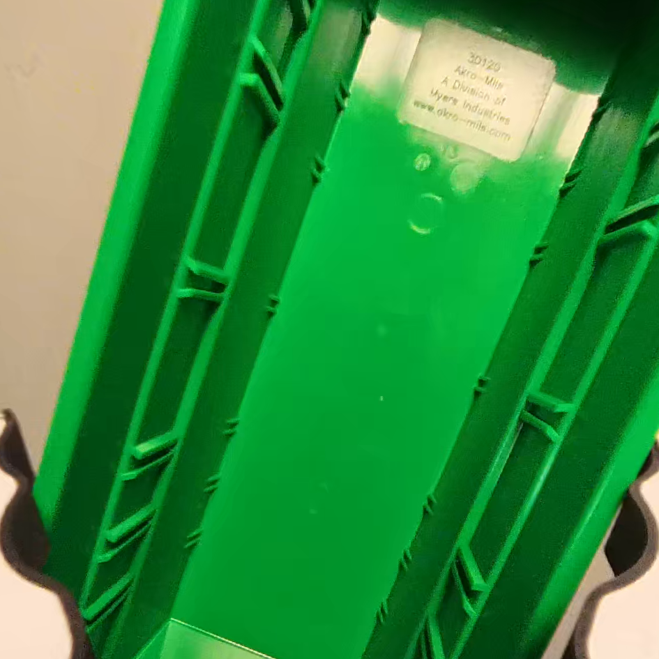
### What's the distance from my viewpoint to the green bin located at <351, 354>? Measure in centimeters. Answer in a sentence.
Measured from the camera, the green bin located at <351, 354> is 19.8 cm away.

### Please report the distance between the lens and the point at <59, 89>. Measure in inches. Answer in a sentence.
The z-distance from the camera to the point at <59, 89> is 8.5 in.

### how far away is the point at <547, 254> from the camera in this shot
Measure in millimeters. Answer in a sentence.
The point at <547, 254> is at a depth of 182 mm.

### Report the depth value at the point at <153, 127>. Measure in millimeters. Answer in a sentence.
Along the camera's viewing axis, the point at <153, 127> is 111 mm out.

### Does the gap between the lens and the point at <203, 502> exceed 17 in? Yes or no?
no

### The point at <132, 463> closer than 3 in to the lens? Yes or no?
no

